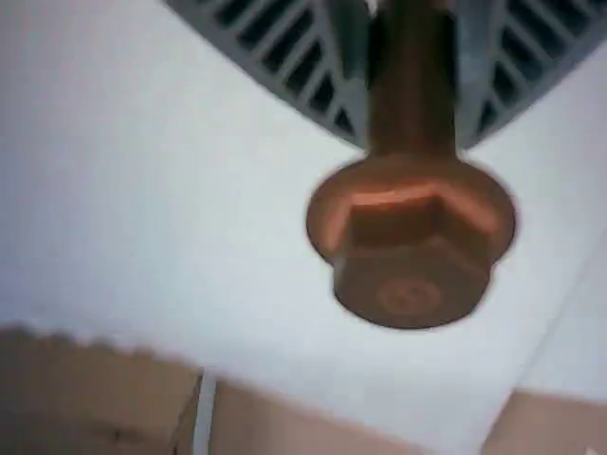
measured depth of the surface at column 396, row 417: 250 mm
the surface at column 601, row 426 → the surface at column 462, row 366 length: 84 mm
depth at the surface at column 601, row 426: 244 mm
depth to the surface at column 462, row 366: 257 mm
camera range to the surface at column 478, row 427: 247 mm
